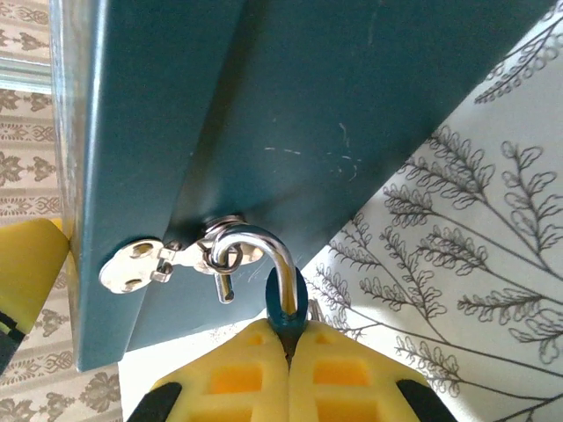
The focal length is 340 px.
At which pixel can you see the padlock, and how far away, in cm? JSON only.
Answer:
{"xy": [288, 302], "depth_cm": 8.5}

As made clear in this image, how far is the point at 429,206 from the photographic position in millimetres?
86

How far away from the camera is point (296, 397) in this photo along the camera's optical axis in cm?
5.8

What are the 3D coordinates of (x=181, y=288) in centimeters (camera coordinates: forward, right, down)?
(10.6, -3.2, 2.4)

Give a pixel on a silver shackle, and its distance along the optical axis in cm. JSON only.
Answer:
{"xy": [256, 243], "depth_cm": 7.8}

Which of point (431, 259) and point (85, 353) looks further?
point (85, 353)

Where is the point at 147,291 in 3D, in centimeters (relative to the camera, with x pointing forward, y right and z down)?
(9.9, -3.9, 2.3)

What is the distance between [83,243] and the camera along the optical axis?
0.224 feet

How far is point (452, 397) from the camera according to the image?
0.083 m

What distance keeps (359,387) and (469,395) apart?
38 mm

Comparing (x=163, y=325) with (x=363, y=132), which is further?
(x=163, y=325)

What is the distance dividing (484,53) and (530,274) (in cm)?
4.5

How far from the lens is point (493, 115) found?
0.238ft

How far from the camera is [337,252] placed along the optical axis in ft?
0.377

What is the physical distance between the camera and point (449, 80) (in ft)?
0.230

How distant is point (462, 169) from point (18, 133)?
0.787 metres

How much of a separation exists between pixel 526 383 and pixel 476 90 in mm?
63

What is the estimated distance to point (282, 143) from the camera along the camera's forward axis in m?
0.067

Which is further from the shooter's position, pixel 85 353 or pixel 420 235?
pixel 85 353

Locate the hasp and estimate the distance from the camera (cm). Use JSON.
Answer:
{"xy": [141, 265], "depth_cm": 7.8}
